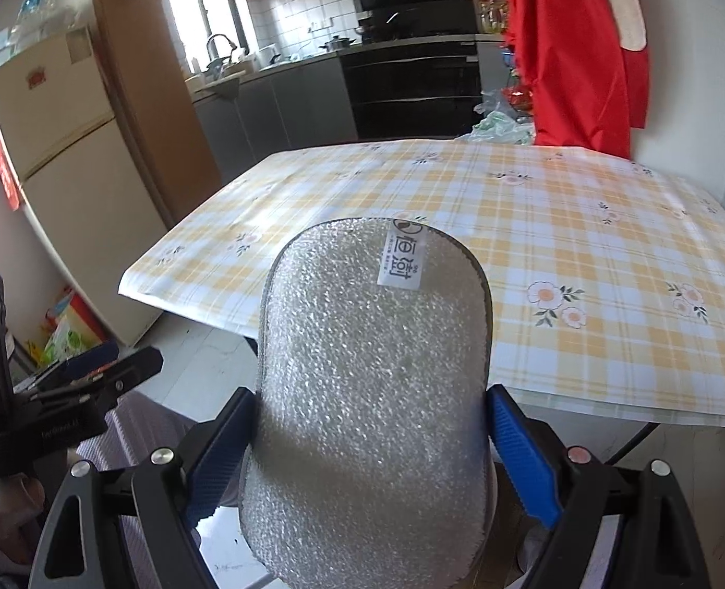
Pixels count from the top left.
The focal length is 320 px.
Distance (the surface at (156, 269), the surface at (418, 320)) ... 574 mm
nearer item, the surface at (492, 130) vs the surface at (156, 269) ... the surface at (156, 269)
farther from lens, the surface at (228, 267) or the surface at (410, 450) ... the surface at (228, 267)
